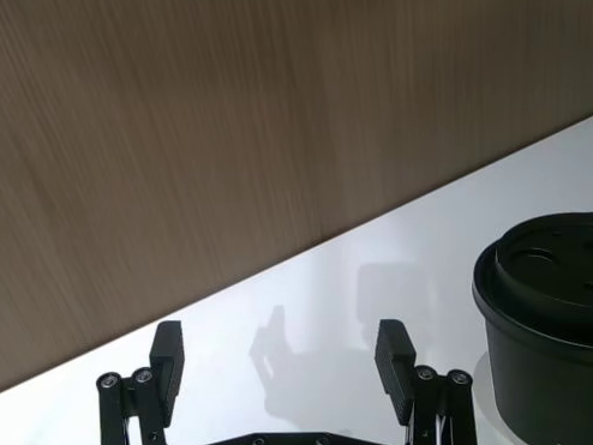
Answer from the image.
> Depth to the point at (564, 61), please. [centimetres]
55 cm
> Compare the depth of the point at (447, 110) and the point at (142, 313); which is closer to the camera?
the point at (142, 313)
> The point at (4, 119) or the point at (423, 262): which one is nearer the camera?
the point at (4, 119)
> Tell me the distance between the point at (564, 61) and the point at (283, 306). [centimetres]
43 cm
